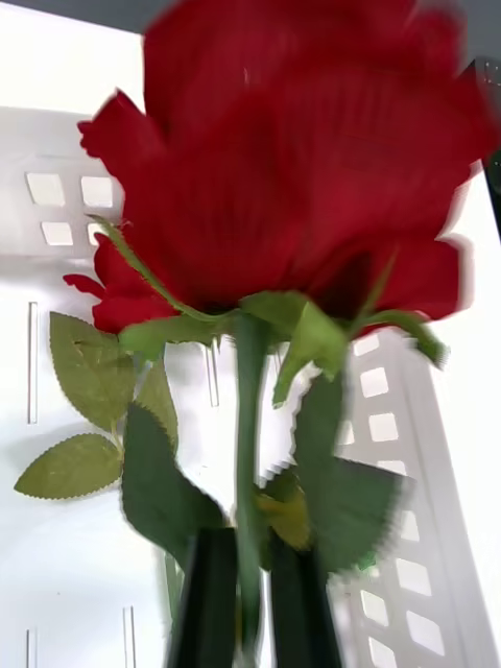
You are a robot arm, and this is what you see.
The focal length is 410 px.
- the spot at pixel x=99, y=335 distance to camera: 243 mm.
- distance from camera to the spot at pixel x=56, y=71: 311 mm.
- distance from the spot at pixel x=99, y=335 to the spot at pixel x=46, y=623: 153 mm.
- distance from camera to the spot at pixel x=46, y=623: 208 mm.
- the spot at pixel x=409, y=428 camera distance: 217 mm.
